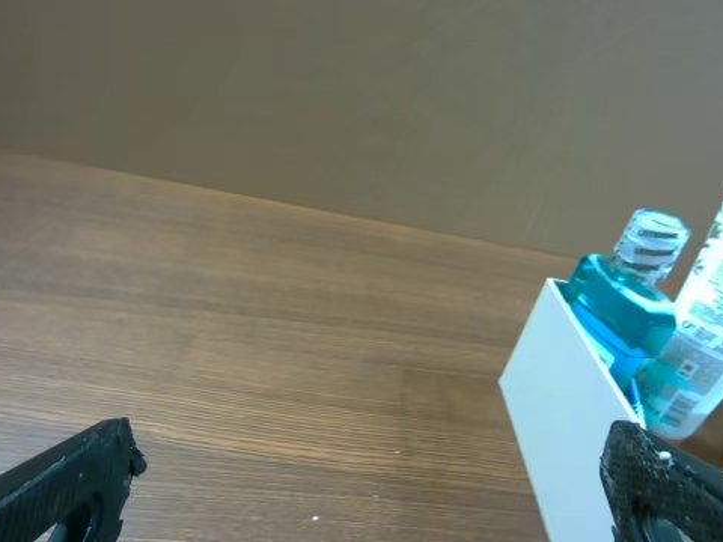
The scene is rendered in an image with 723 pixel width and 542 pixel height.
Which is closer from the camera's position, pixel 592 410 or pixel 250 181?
pixel 592 410

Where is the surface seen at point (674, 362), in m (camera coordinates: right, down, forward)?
(0.210, 0.061, 0.322)

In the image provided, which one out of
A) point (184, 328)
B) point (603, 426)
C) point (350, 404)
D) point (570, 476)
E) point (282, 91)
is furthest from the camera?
point (282, 91)

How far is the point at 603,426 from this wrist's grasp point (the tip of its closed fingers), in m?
0.204

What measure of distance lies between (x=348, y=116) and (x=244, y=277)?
0.231 metres

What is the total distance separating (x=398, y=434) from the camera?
0.328 m

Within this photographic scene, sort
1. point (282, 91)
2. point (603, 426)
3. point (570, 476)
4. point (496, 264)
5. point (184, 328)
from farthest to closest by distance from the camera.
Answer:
point (496, 264) → point (282, 91) → point (184, 328) → point (570, 476) → point (603, 426)

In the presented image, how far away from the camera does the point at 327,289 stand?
462 millimetres

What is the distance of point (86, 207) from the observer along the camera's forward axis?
50.1 centimetres

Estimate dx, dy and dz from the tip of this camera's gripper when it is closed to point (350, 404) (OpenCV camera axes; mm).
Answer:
(-9, 60, 248)

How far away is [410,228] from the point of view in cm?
63.1

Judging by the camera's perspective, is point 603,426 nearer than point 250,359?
Yes

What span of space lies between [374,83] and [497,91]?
0.139 metres

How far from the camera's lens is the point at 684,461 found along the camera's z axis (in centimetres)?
7.3

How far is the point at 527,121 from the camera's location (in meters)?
0.563

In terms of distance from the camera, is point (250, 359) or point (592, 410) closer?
point (592, 410)

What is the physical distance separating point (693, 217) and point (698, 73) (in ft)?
0.625

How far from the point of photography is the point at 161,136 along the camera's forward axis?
0.569 metres

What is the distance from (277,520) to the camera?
10.22 inches

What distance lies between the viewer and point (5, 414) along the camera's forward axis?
10.99 inches

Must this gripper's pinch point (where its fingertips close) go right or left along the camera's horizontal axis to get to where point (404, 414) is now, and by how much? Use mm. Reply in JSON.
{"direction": "right", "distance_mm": 30}

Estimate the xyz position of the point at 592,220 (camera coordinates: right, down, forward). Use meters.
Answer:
(0.303, -0.066, 0.634)

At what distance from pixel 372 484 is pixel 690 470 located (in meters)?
0.245

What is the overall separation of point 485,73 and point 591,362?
0.376 meters

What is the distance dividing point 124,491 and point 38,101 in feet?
1.965

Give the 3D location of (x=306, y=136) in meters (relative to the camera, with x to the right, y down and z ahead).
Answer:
(-0.064, -0.157, 0.571)

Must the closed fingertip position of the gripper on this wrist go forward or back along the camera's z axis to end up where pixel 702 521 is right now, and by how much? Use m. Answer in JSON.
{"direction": "back", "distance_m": 0.029}
